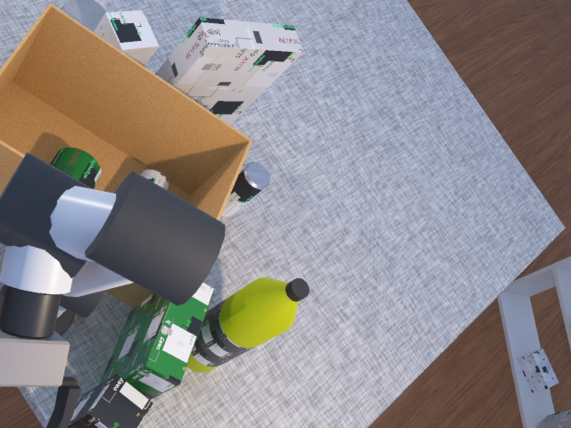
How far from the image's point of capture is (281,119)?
166.7 centimetres

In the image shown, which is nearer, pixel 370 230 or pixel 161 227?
pixel 161 227

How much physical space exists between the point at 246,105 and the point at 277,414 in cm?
56.0

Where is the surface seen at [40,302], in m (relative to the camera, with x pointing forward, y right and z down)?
(0.750, -0.235, 0.085)

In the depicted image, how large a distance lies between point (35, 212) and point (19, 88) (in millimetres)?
698

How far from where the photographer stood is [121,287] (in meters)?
1.259

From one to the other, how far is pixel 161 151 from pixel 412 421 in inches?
55.80

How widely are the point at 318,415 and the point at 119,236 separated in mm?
843

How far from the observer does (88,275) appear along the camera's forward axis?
851mm

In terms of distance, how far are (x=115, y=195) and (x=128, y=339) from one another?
52.4 cm

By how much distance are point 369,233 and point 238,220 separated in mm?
322

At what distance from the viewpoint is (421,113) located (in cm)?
193.8

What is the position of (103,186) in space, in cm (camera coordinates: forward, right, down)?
(136.0, -31.5, -4.7)

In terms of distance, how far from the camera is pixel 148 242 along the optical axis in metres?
0.680

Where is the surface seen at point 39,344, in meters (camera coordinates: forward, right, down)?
(0.754, -0.237, 0.126)

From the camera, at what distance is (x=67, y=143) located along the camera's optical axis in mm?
1355

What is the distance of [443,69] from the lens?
206.3cm

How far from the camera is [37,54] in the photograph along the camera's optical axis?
1.273 metres

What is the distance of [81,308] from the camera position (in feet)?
3.464
